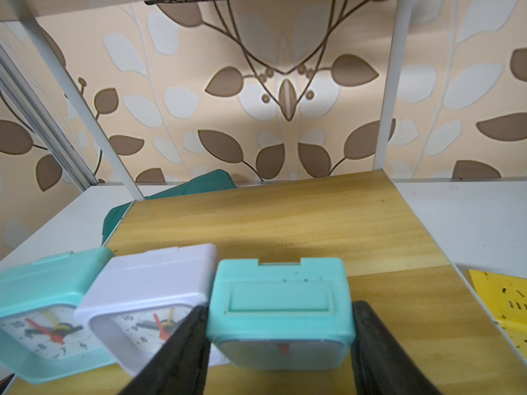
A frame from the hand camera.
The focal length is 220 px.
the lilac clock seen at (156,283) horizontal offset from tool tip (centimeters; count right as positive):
-6
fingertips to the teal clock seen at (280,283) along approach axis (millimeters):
5
